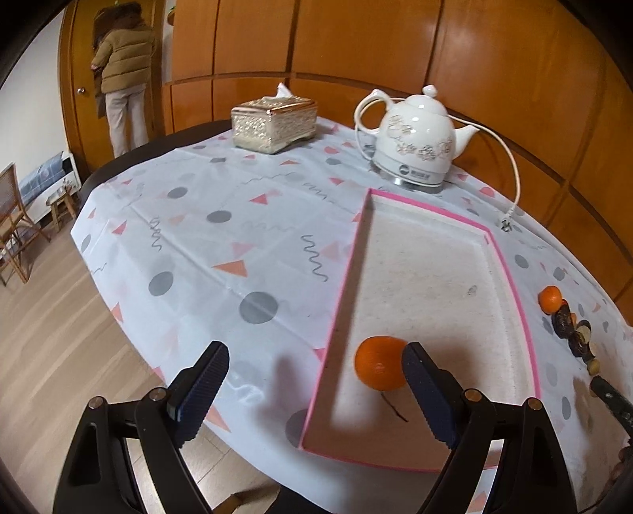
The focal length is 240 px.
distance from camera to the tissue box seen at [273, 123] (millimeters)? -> about 379 millimeters
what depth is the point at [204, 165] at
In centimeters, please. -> about 36.4 centimeters
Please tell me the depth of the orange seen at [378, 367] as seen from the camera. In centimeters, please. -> about 13.0 centimeters
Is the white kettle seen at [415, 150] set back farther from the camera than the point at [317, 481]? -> yes
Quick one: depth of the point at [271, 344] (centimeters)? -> about 16.8 centimeters
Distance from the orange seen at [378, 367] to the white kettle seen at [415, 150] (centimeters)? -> about 35.0 centimeters
